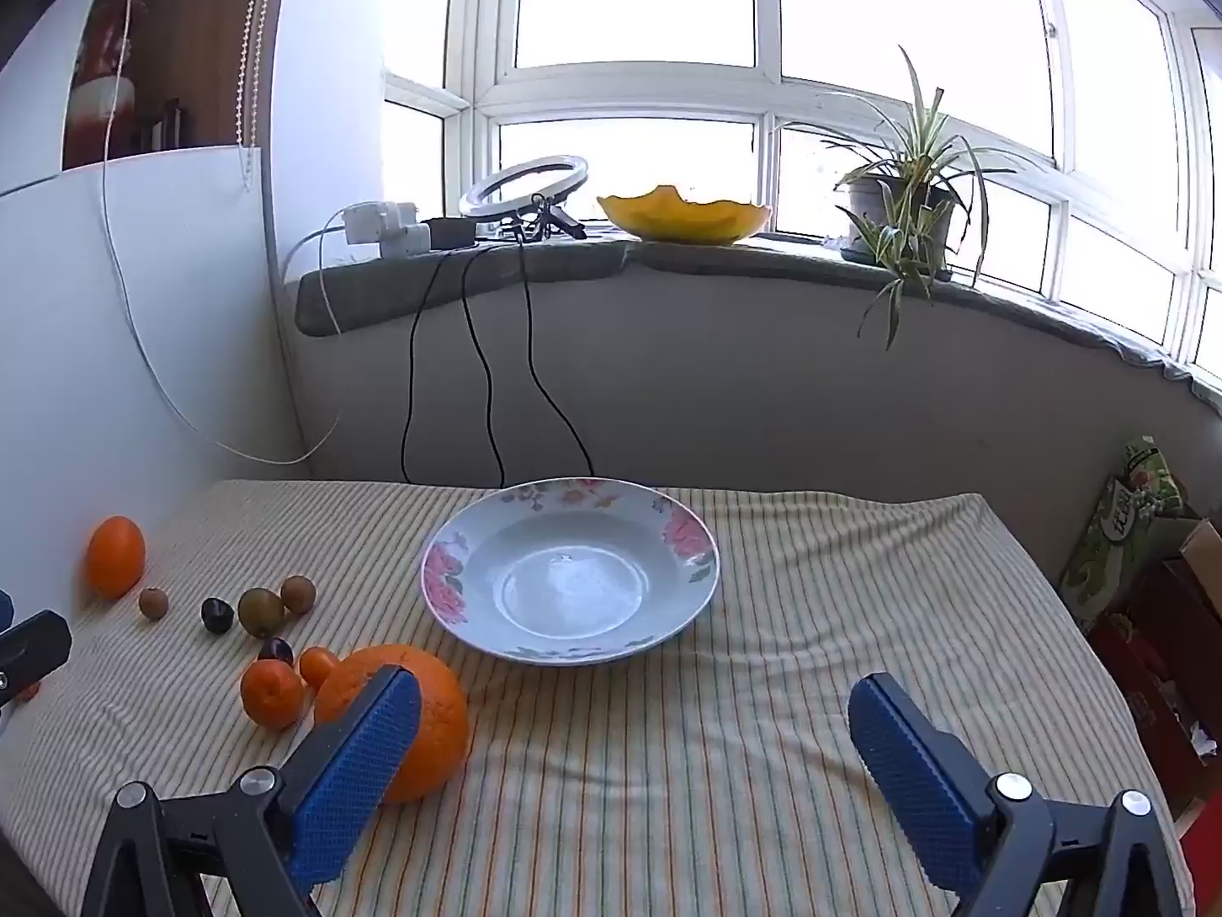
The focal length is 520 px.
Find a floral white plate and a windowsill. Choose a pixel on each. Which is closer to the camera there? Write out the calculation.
Floral white plate: pixel (574, 569), depth ≈ 33.3 cm
Windowsill: pixel (373, 292), depth ≈ 49.4 cm
Compare the depths: 33.3 < 49.4
Closer: floral white plate
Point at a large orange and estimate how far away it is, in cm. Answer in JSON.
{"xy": [438, 752], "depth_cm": 18.2}
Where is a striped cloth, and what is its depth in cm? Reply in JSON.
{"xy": [662, 877], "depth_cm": 17.1}
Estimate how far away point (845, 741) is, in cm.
22.0
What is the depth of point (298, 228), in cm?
49.8
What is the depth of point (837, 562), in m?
0.346
